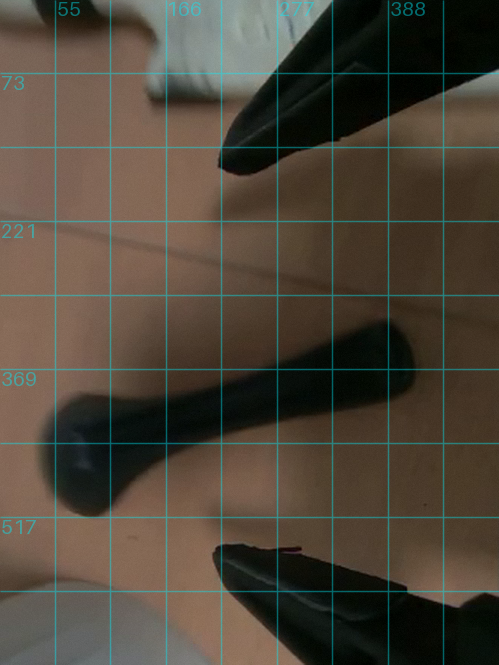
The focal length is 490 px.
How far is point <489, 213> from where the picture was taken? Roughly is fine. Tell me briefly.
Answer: 17 centimeters, roughly.
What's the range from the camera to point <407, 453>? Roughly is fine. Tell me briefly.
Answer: Looks like 17 centimeters.
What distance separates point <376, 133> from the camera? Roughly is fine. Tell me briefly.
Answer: Approximately 19 centimeters.
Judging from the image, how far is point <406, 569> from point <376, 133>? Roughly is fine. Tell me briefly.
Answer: About 16 centimeters, straight-line.
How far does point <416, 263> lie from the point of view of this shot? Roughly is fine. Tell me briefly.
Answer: About 18 centimeters from the camera.
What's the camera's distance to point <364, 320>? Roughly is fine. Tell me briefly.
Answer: 18 centimeters from the camera.
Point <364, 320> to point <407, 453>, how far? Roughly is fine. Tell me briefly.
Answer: Just about 5 centimeters.
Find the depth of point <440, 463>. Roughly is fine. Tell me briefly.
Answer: Close to 16 centimeters.
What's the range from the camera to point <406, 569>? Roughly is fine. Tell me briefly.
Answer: Somewhere near 16 centimeters.
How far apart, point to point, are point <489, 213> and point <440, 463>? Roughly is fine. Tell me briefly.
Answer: About 9 centimeters.
